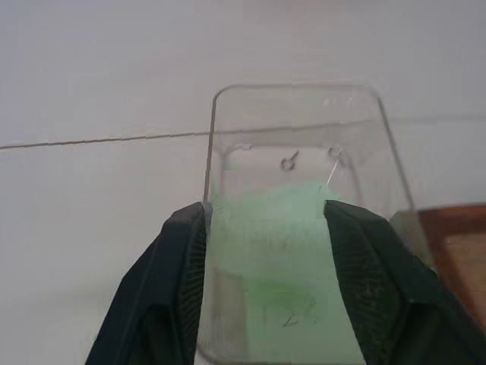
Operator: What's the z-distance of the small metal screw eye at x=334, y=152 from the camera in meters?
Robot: That's 0.236 m.
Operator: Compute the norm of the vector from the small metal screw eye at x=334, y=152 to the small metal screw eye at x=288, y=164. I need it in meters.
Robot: Roughly 0.039 m in a straight line.
